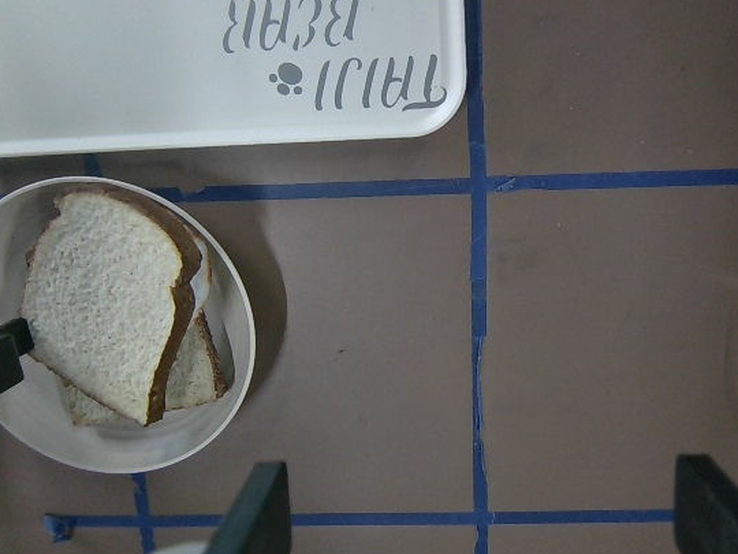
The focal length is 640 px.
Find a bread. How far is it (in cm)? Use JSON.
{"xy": [107, 308], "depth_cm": 38.2}
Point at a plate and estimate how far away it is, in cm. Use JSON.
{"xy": [32, 411], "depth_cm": 42.1}
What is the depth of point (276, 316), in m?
0.422
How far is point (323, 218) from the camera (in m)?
0.405
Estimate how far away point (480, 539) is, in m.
0.454
